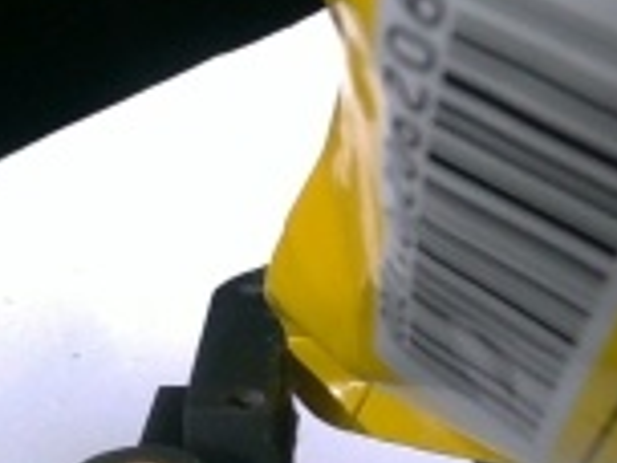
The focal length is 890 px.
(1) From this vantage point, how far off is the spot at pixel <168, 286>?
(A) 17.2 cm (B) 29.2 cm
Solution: B
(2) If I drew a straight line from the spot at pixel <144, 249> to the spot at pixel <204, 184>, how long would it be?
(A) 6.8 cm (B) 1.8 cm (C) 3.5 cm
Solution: C
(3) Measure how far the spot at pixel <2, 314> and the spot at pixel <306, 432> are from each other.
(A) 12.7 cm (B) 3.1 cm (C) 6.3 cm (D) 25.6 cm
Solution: A
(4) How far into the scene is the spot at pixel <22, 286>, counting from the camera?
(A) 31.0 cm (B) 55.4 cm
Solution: A
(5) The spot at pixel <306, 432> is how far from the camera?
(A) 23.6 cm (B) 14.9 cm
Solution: A
